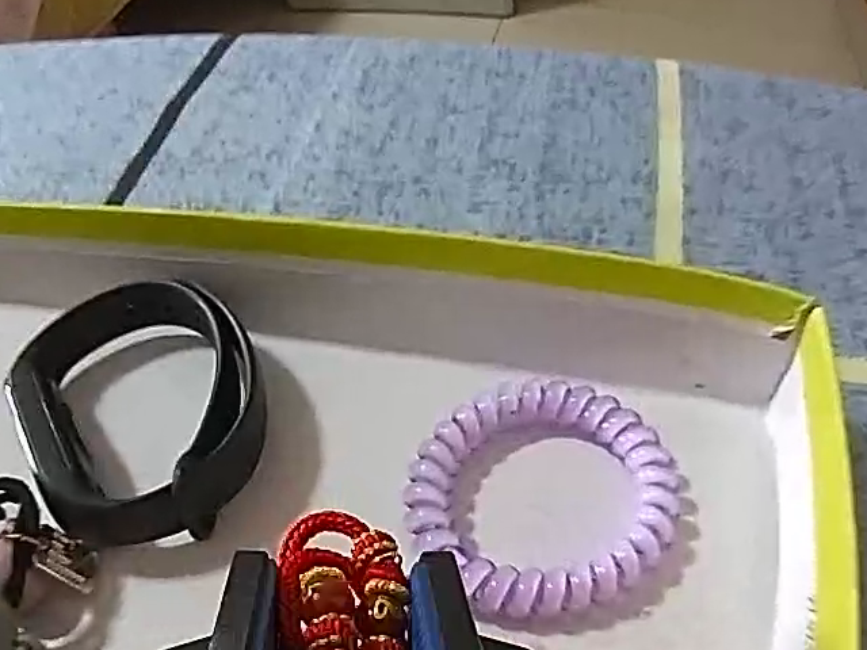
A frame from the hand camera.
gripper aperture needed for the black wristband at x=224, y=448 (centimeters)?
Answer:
5.0 cm.
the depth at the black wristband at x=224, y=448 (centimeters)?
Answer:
15.7 cm.
